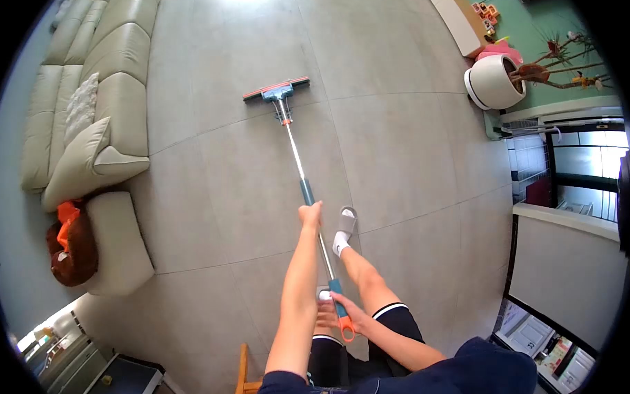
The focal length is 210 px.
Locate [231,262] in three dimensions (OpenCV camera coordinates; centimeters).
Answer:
(-50.4, 39.7, 117.7)

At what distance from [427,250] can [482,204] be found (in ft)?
1.995

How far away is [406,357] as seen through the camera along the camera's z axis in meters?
0.352

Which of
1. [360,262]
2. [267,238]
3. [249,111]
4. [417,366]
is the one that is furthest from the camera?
[267,238]

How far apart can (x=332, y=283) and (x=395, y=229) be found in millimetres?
848

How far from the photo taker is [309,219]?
58.8 cm

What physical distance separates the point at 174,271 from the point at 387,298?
1283 mm

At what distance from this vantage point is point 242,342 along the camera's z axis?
1257mm

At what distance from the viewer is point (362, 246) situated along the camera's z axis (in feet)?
4.101

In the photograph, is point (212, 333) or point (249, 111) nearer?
point (249, 111)

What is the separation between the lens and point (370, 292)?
2.223ft

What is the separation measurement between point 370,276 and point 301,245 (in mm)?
374

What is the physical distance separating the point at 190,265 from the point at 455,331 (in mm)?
2309

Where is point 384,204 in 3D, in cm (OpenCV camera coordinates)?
(40.9, 4.4, 121.4)

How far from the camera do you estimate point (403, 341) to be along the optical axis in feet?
1.300

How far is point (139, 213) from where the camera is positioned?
109.3 centimetres

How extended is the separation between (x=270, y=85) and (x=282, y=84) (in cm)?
7.3

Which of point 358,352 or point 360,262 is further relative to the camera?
point 360,262

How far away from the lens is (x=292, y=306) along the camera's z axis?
14.37 inches

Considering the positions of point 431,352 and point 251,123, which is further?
point 251,123

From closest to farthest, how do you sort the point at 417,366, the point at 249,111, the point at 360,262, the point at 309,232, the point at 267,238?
the point at 417,366, the point at 309,232, the point at 360,262, the point at 249,111, the point at 267,238

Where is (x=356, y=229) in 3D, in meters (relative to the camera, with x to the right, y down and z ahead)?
(0.237, 0.186, 1.196)

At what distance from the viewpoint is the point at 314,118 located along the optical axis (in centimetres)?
117.8
